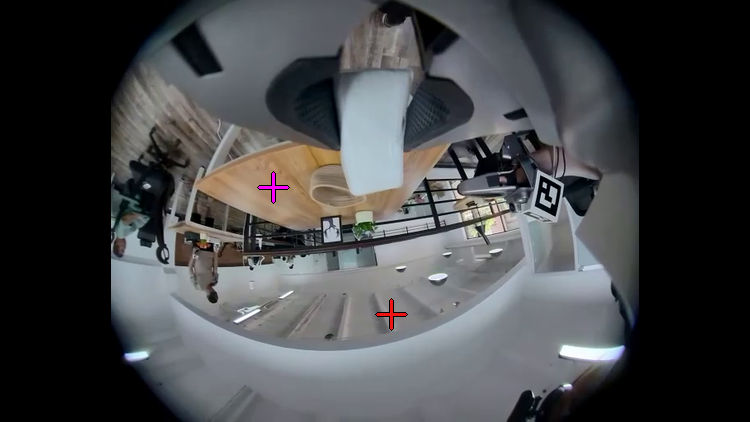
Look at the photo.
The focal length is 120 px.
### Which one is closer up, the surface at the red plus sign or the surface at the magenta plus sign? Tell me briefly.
the surface at the magenta plus sign

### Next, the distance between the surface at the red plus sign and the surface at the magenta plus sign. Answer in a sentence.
It comes to 5.29 metres.

